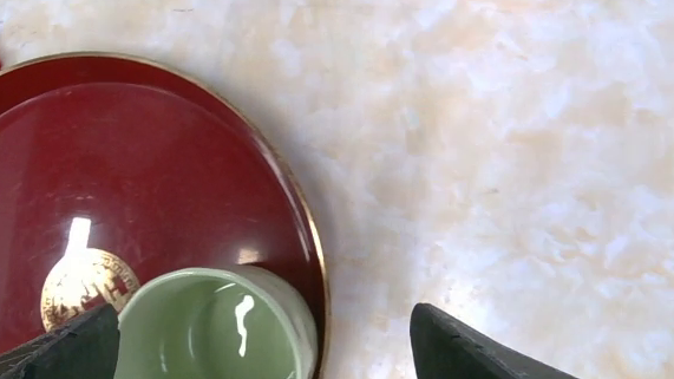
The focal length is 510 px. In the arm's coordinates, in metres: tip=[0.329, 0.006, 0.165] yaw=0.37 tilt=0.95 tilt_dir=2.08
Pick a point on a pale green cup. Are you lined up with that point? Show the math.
Pale green cup: pixel (216, 357)
Where the gripper would land, going straight down: (313, 295)
Offset right in the picture ≈ -0.058 m
Offset up in the picture ≈ -0.038 m
Picture right, in the arm's axes = (cos(yaw), sin(yaw)) = (cos(0.37), sin(0.37)) = (0.932, 0.362)
Picture up, in the arm's axes = (-sin(yaw), cos(yaw)) = (-0.362, 0.932)
Move = offset right × picture right + offset up × picture up = -0.058 × (0.932, 0.362) + (-0.038) × (-0.362, 0.932) = (-0.040, -0.056) m
Goal = tip + move = (0.329, 0.006) + (-0.040, -0.056) = (0.289, -0.050) m
Length of the move = √((-0.040)² + (-0.056)²) = 0.069 m
Lined up (within 0.02 m)? 0.069 ≥ 0.02, so no
